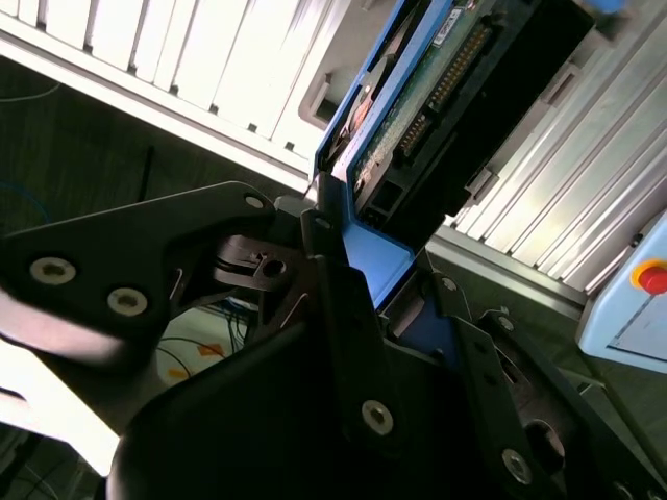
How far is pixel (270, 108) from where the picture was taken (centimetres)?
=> 39.3 centimetres
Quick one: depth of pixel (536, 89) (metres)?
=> 0.103 metres
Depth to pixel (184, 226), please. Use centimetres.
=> 8.9 centimetres
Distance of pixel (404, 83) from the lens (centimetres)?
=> 13.7 centimetres
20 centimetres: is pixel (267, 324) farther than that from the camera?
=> no
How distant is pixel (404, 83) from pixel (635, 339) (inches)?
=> 20.4 inches
